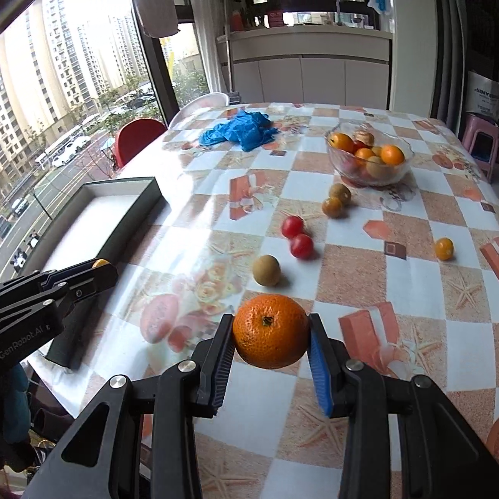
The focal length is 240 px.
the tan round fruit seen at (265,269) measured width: 1.0 inches
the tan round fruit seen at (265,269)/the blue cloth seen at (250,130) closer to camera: the tan round fruit
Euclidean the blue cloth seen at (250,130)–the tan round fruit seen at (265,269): 12.2 inches
